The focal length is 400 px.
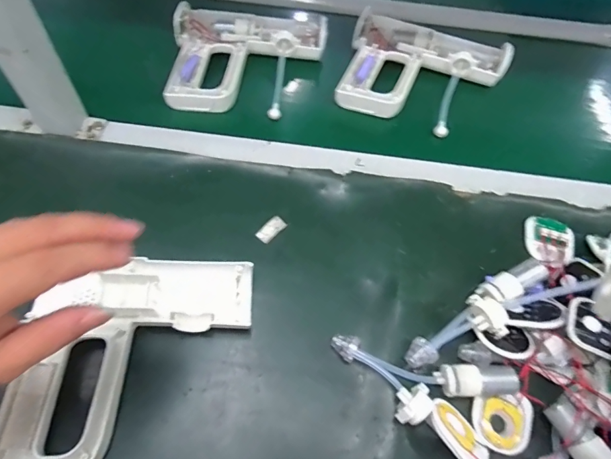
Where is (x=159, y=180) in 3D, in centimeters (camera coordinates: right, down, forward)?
(-16.7, -5.6, 44.5)

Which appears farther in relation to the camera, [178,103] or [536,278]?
[178,103]

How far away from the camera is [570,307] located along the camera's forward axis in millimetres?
390

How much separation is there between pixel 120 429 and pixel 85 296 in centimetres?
13.0

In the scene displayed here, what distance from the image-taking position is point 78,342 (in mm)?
342

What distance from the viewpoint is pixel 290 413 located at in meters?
0.358

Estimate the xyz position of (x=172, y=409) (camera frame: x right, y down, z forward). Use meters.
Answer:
(-0.117, 0.158, 0.344)

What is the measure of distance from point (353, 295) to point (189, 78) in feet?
1.192

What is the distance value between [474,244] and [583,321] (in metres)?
0.122

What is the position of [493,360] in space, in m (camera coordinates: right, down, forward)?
(0.171, 0.120, 0.384)

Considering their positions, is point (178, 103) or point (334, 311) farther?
point (178, 103)

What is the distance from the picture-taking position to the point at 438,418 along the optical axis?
34.4 centimetres

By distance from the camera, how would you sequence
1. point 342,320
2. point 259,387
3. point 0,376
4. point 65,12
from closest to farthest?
point 0,376 → point 259,387 → point 342,320 → point 65,12

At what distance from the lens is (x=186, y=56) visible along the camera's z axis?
1.776 ft

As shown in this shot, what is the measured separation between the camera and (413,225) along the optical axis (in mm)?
461

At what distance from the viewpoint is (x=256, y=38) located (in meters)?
0.583

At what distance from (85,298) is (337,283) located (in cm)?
25.2

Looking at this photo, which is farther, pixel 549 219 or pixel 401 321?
pixel 549 219

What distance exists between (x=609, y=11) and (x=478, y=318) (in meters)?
1.135

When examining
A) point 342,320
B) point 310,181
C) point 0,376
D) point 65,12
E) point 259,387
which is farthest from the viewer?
point 65,12

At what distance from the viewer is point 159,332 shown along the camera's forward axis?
36.2 cm

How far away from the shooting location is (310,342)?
387 mm

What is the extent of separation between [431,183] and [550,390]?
239mm
